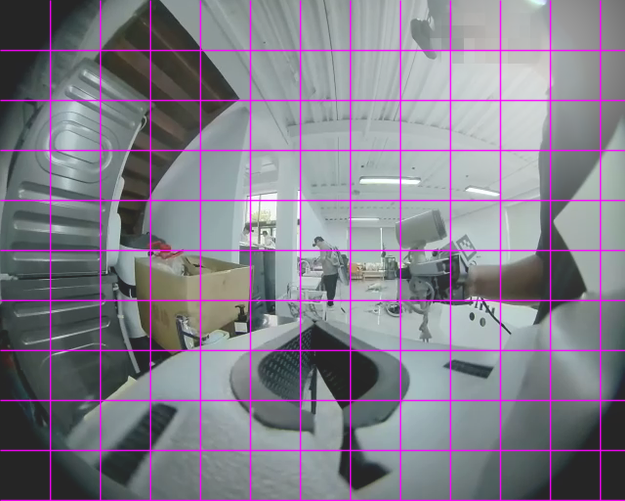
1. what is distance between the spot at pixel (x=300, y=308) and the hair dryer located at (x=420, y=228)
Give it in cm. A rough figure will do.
123 cm
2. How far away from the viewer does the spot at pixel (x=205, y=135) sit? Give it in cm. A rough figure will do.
Roughly 122 cm from the viewpoint.
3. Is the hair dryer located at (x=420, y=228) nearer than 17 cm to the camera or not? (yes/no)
No
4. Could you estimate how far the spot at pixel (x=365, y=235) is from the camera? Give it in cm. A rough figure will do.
500 cm, roughly.
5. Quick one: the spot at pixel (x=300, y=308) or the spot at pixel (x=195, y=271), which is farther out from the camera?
The farther one is the spot at pixel (x=300, y=308).
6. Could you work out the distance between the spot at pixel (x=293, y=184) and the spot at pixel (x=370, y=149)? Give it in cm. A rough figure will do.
Looks like 141 cm.
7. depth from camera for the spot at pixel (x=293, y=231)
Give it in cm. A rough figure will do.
Somewhere near 191 cm.
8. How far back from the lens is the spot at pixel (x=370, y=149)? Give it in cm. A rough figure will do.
I'd estimate 203 cm.
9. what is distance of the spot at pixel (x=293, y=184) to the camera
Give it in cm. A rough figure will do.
Maybe 193 cm.
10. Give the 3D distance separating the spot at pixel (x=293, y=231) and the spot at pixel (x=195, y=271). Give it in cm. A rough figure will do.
~126 cm
